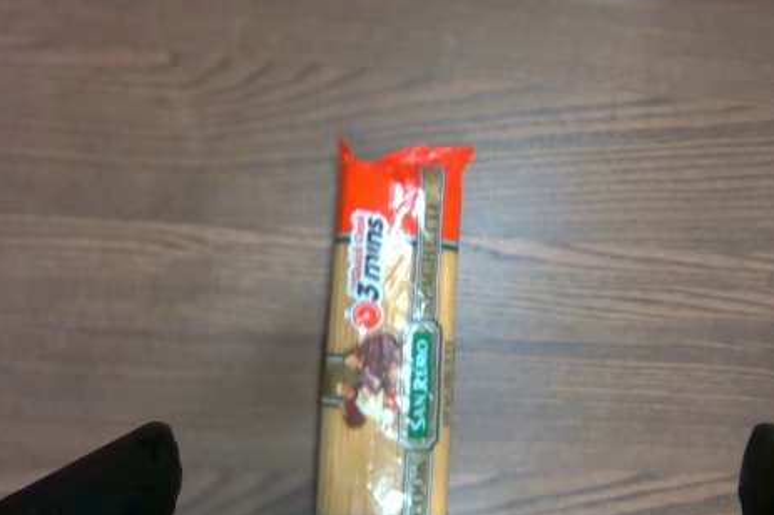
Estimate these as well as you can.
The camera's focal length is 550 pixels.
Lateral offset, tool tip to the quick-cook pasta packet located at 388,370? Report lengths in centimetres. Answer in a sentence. To line the gripper up with the quick-cook pasta packet located at 388,370, it needs to move 3.9 cm left.
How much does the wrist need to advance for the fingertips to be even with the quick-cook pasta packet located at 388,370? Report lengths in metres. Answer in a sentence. Moving straight along its axis, the tool tip reaches the level of the quick-cook pasta packet located at 388,370 after 0.203 m.
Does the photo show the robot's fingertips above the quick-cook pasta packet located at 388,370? No.
